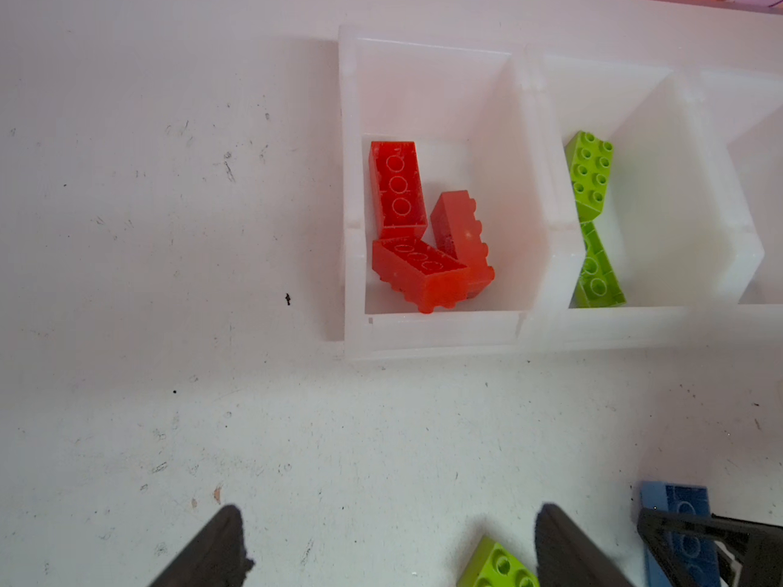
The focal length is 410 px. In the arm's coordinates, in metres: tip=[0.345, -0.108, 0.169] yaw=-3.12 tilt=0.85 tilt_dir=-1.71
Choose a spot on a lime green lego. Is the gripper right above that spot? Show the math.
Lime green lego: pixel (497, 583)
Going straight down, the gripper lands at: (335, 495)
Error right in the picture ≈ 0.088 m
Error up in the picture ≈ -0.041 m
Picture right, in the arm's axes = (cos(yaw), sin(yaw)) = (cos(-3.12), sin(-3.12)) = (-1.000, -0.022)
Picture up, in the arm's axes = (-sin(yaw), cos(yaw)) = (0.022, -1.000)
Move = error right * picture right + error up * picture up = 0.088 * (-1.000, -0.022) + (-0.041) * (0.022, -1.000) = (-0.089, 0.039) m
Goal = tip + move = (0.345, -0.108) + (-0.089, 0.039) = (0.256, -0.069) m
Length of the move = sqrt((-0.089)^2 + 0.039^2) = 0.097 m
Lined up (within 0.02 m)? 0.097 >= 0.02, so no
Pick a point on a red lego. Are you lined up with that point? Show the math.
Red lego: pixel (396, 186)
Going straight down, the gripper lands at: (335, 495)
Error right in the picture ≈ 0.033 m
Error up in the picture ≈ 0.187 m
Picture right, in the arm's axes = (cos(yaw), sin(yaw)) = (cos(-3.12), sin(-3.12)) = (-1.000, -0.022)
Picture up, in the arm's axes = (-sin(yaw), cos(yaw)) = (0.022, -1.000)
Move = error right * picture right + error up * picture up = 0.033 * (-1.000, -0.022) + 0.187 * (0.022, -1.000) = (-0.029, -0.188) m
Goal = tip + move = (0.345, -0.108) + (-0.029, -0.188) = (0.316, -0.296) m
Length of the move = sqrt((-0.029)^2 + (-0.188)^2) = 0.190 m
Lined up (within 0.02 m)? 0.190 >= 0.02, so no
